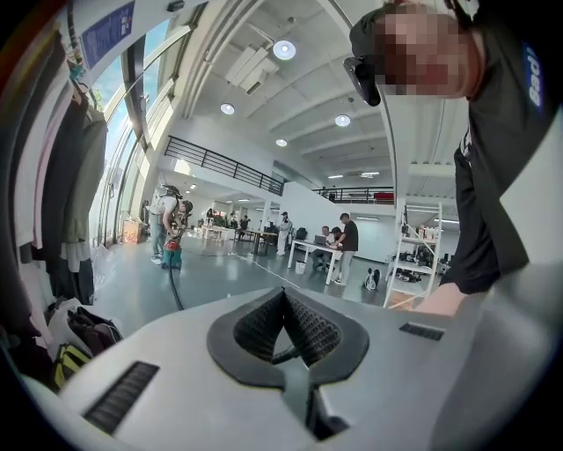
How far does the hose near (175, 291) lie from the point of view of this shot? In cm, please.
125.9
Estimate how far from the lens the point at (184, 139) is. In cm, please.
417.6
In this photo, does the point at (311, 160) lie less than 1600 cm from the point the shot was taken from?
Yep.
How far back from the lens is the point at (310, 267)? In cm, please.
377.3
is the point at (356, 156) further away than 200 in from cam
Yep.
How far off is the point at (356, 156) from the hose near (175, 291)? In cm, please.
975.8
